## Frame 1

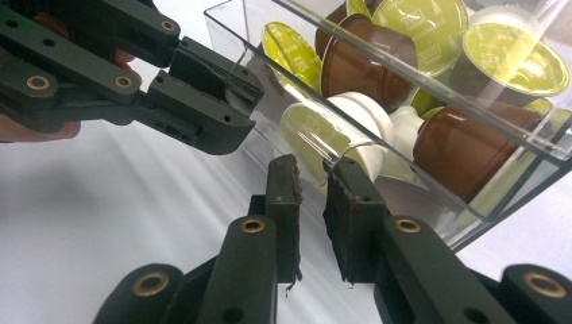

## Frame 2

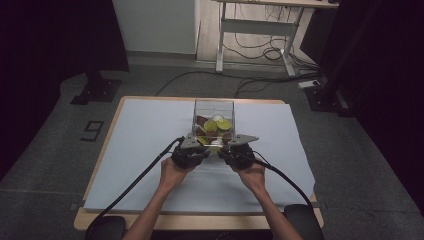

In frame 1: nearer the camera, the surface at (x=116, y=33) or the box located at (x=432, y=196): The box located at (x=432, y=196)
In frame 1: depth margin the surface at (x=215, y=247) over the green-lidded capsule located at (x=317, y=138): 79 mm
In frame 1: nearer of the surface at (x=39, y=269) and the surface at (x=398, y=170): The surface at (x=398, y=170)
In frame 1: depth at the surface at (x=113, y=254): 179 mm
